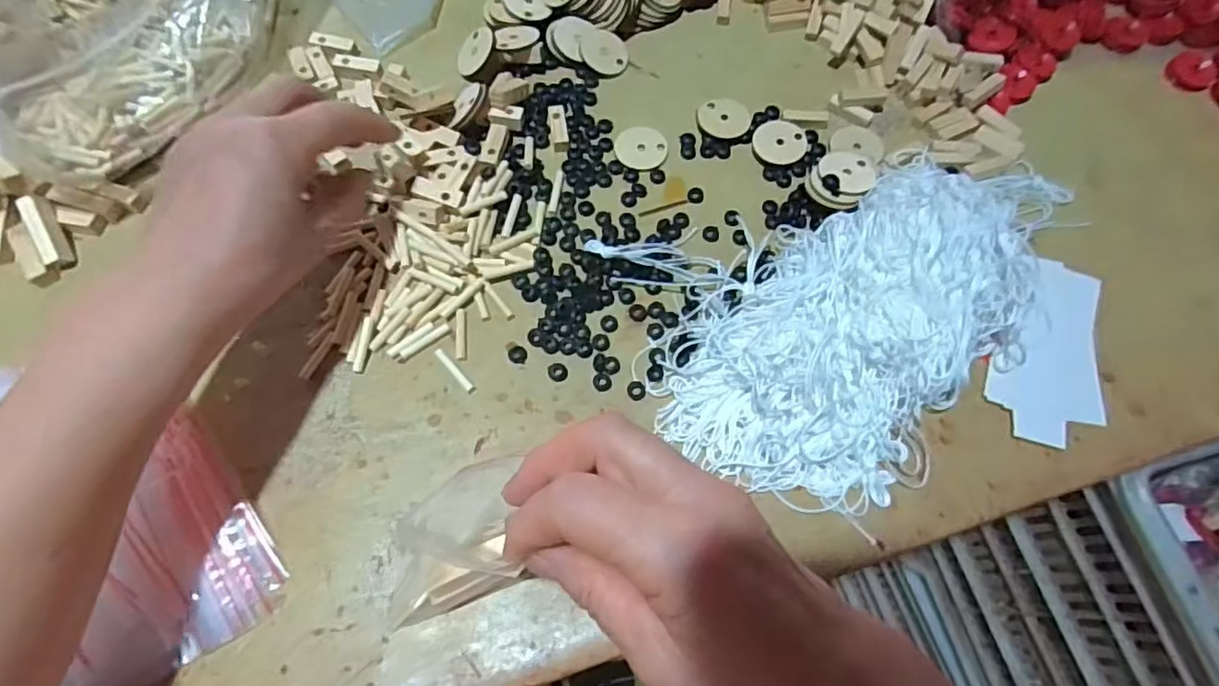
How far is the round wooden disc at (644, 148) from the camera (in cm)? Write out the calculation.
Edge pixels: (613, 148), (667, 148)
True size ≈ 3.5 cm
Apparent size = 667 - 613 = 54 px
Focal length ≈ 630 px
Distance from the camera = focal length × true size / apparent size = 630 × 3.5 / 54 = 40.8 cm
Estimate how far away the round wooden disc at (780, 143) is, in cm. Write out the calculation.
Edge pixels: (751, 144), (809, 144)
True size ≈ 3.8 cm
Apparent size = 809 - 751 = 58 px
Distance from the camera = focal length × true size / apparent size = 630 × 3.8 / 58 = 41.3 cm
